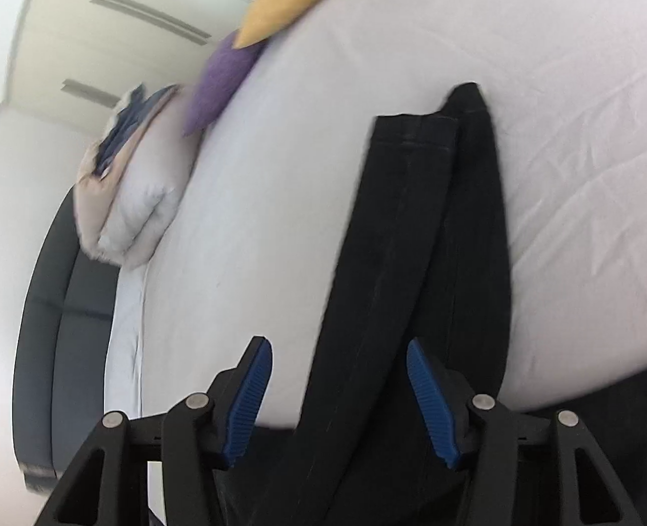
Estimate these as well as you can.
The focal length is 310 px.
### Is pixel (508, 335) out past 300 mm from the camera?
Nope

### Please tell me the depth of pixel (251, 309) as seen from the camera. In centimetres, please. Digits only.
35.8

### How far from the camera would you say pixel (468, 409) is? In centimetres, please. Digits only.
6.9

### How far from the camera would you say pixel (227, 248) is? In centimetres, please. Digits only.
46.8

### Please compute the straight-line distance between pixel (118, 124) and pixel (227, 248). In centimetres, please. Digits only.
93.9

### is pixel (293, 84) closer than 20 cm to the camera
Nope

